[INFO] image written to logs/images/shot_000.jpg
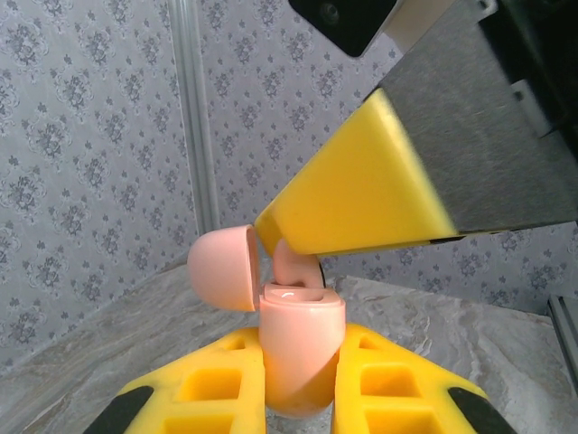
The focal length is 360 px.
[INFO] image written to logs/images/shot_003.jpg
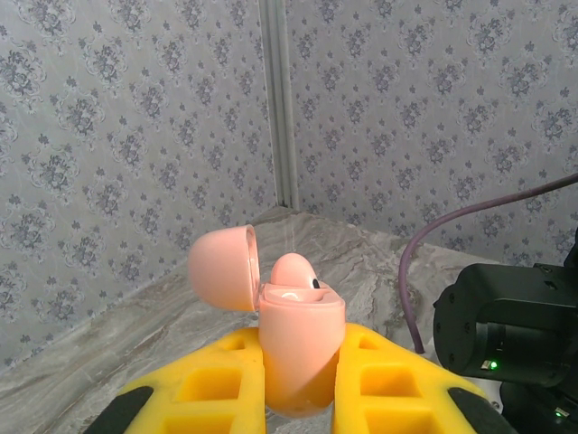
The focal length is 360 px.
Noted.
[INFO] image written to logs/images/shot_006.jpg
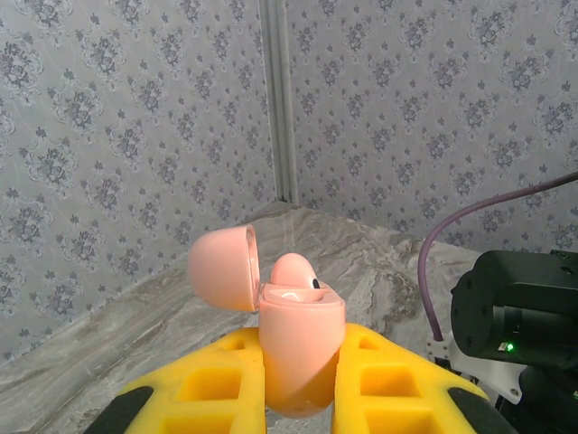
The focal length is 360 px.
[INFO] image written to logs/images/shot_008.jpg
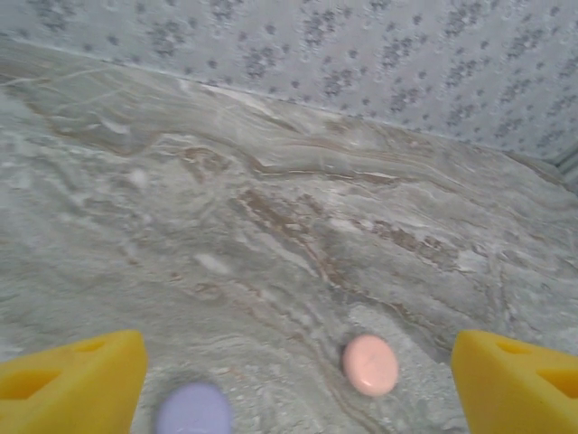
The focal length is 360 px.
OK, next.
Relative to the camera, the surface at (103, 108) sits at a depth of 37.1 centimeters.
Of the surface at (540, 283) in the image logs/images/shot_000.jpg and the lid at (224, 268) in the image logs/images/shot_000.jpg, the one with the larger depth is the surface at (540, 283) in the image logs/images/shot_000.jpg.
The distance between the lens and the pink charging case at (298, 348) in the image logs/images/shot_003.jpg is 7.5 centimeters.
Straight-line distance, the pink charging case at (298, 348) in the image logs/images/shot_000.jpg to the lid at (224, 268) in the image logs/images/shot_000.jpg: 3.2 centimeters.
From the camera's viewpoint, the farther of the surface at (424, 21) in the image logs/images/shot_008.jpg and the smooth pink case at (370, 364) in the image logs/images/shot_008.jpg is the surface at (424, 21) in the image logs/images/shot_008.jpg.
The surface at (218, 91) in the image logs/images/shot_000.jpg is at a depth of 76.1 centimeters.
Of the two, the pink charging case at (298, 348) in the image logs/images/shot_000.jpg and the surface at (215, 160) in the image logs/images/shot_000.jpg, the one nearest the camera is the pink charging case at (298, 348) in the image logs/images/shot_000.jpg.
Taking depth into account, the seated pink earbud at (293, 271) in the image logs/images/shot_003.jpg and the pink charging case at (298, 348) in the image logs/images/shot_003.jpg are 3.0 centimeters apart.
